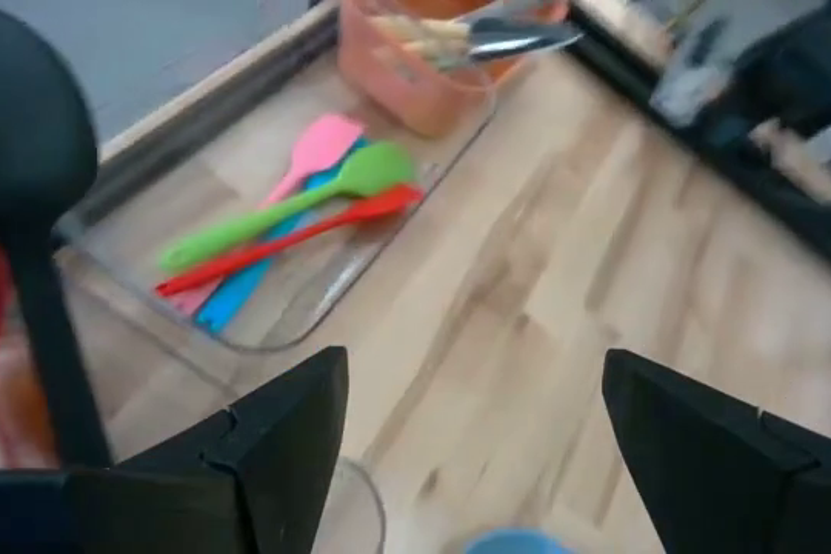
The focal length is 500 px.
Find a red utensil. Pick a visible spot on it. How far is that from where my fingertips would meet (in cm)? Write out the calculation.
Where the fingertips would meet: at (479, 368), depth ≈ 11.0 cm
Red utensil: at (393, 200), depth ≈ 39.3 cm
Ahead = object depth - fingertip depth = 39.3 - 11.0 = 28.3 cm
Right of the fingertips ≈ -4.2 cm
Down from the fingertips ≈ -8.3 cm
Distance = sqrt(ahead^2 + right^2 + down^2) = sqrt(28.3^2 + (-4.2)^2 + (-8.3)^2) = 29.8 cm
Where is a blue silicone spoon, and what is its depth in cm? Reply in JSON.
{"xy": [219, 310], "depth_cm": 31.5}
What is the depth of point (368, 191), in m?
0.390
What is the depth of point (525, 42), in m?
0.456
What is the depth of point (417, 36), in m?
0.436
